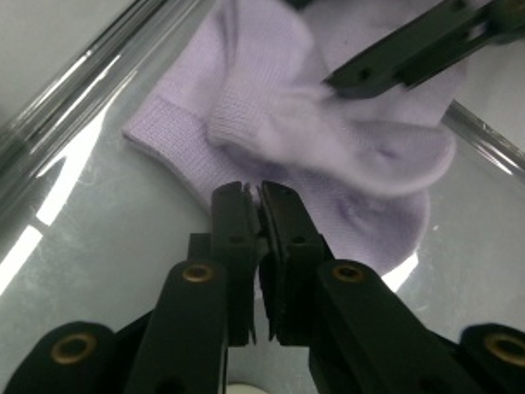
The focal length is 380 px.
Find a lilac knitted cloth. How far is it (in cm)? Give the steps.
Pixel: (239, 120)
Edges: (192, 40), (453, 143)
Apparent size = √((453 − 192)² + (143 − 40)²) = 281 px
Actual size ≈ 7.8 cm
Distance = focal length × actual size / apparent size = 380 × 7.8 / 281 = 10.5 cm
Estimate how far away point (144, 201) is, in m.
0.115
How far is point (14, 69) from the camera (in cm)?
11.6
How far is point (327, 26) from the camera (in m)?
0.131
